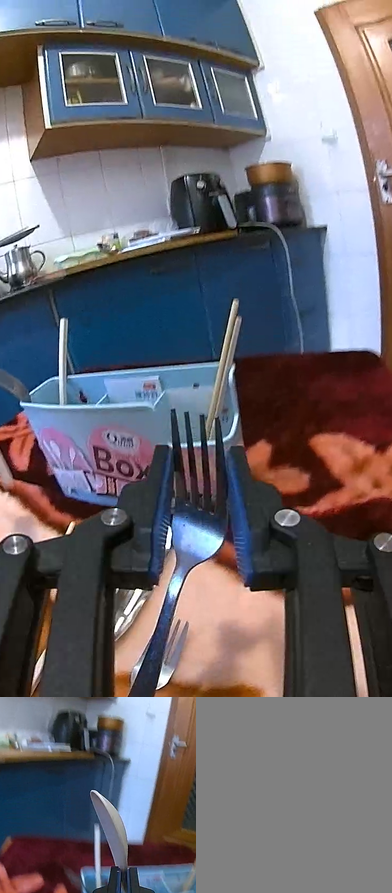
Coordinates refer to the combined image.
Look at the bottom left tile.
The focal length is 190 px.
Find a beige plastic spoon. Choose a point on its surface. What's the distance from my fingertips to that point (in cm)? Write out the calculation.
Where the fingertips would meet: pixel (125, 872), depth ≈ 13.1 cm
Beige plastic spoon: pixel (111, 828), depth ≈ 11.2 cm
Forward = object depth - fingertip depth = 11.2 - 13.1 = -1.9 cm
Right of the fingertips ≈ -0.8 cm
Down from the fingertips ≈ -3.2 cm
Straight-line distance = sqrt(forward^2 + right^2 + down^2) = sqrt((-1.9)^2 + (-0.8)^2 + (-3.2)^2) = 3.8 cm
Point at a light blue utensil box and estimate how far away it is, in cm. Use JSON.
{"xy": [160, 889], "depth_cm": 28.6}
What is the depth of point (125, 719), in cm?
148.6
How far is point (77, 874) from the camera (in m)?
0.39
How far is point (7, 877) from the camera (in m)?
0.32
